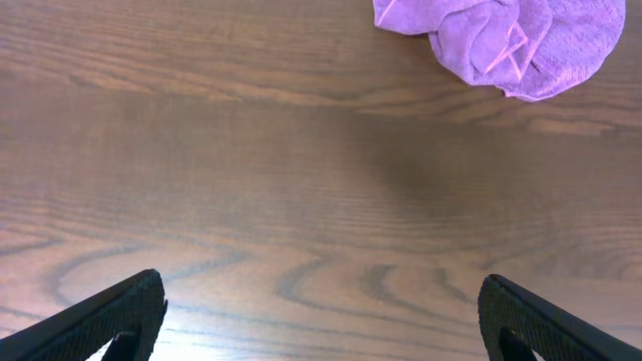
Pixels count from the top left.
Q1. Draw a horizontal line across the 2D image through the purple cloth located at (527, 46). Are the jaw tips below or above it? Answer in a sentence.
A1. The jaw tips appear below the purple cloth located at (527, 46) in the 2D image.

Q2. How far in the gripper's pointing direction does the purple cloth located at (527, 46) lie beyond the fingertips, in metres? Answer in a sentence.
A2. Depth-wise, along the approach, the purple cloth located at (527, 46) lies in front of the fingers by 0.362 metres.

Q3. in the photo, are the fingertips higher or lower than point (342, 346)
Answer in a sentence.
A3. In the photo, the fingertips appear higher than point (342, 346).

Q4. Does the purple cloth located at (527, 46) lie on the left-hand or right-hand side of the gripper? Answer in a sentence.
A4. In this image, the purple cloth located at (527, 46) sits on the gripper's right.

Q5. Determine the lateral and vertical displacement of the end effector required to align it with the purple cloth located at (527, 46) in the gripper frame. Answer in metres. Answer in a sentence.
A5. The alignment correction needed for the purple cloth located at (527, 46) in the end effector's frame is 0.256 metres to the right and 0.055 metres up.

